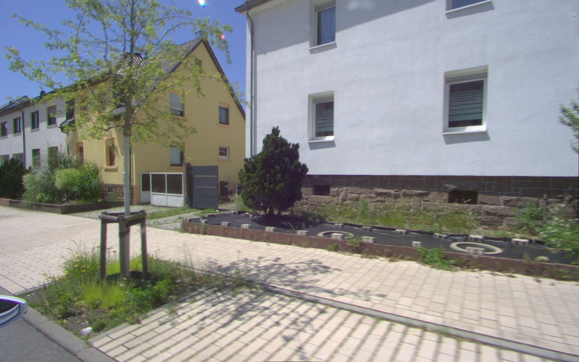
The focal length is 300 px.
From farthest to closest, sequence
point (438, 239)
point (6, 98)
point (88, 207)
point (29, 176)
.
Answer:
1. point (29, 176)
2. point (88, 207)
3. point (438, 239)
4. point (6, 98)

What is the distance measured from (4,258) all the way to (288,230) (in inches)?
231

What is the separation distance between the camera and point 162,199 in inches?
555

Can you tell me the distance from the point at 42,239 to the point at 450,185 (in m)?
10.4

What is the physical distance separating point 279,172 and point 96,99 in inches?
169

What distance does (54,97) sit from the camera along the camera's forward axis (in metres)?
4.38

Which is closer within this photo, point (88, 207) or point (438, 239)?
point (438, 239)

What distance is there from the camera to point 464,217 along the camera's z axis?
22.2ft

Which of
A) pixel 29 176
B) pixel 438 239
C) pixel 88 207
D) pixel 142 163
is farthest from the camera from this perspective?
pixel 29 176

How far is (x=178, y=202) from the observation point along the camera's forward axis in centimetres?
1339

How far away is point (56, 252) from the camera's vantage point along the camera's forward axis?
6282mm

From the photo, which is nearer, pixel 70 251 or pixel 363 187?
pixel 70 251

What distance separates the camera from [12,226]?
32.7 feet

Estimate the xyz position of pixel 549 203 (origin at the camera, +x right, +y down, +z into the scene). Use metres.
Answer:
(5.42, 0.35, 6.18)

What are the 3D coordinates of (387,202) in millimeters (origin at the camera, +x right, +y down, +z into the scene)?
(2648, 430, 8053)

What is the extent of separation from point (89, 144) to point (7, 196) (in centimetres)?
648

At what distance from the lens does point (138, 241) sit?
706cm

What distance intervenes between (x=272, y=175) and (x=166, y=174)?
318 inches

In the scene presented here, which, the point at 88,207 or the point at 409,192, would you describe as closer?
the point at 409,192

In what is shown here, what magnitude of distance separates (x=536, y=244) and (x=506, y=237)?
0.47m

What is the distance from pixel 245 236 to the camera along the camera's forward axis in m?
6.92

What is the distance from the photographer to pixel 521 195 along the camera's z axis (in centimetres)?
644

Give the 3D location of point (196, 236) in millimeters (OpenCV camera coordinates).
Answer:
(-2396, 1229, 7605)
